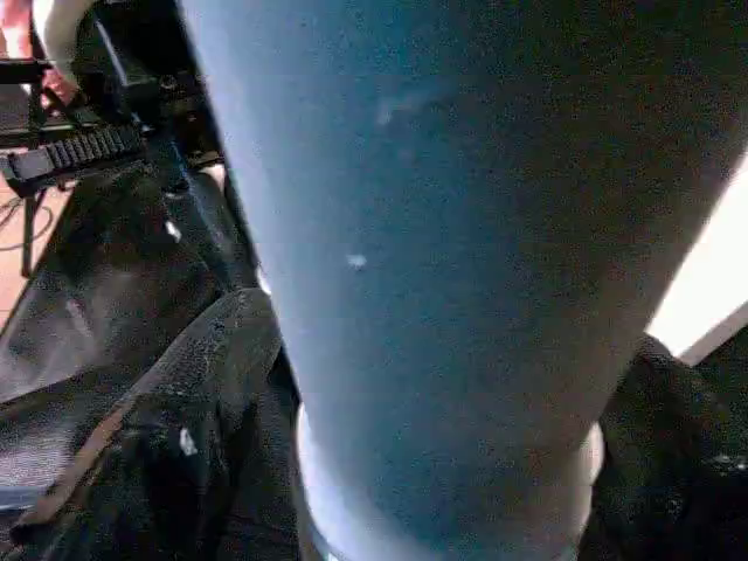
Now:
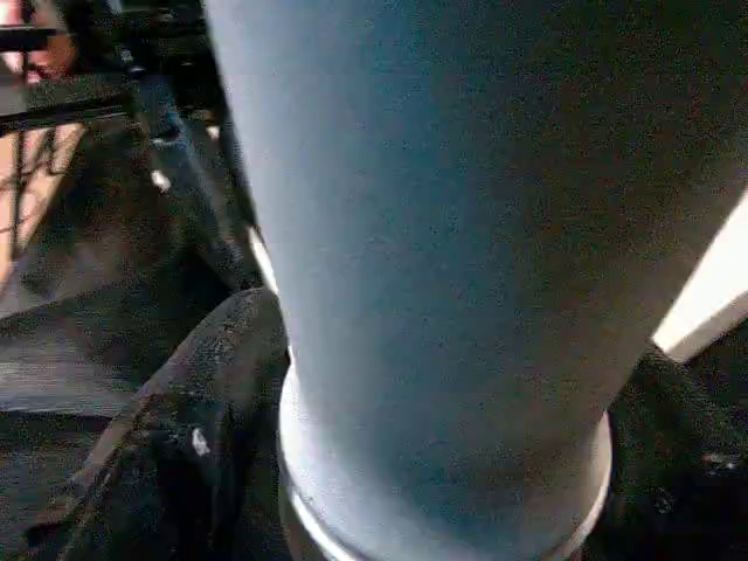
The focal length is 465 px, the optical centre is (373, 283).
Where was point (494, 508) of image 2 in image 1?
on the gripper
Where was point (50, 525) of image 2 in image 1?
on the gripper
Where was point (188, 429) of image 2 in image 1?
on the gripper
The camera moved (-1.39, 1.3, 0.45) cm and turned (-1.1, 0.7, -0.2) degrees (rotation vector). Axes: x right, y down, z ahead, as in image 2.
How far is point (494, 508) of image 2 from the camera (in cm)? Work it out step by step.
In image 1: it moves with the camera, so can't triangulate
Depth by eye ≈ 6.5 cm
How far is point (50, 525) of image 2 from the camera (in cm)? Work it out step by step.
In image 1: it moves with the camera, so can't triangulate
Depth by eye ≈ 5.1 cm
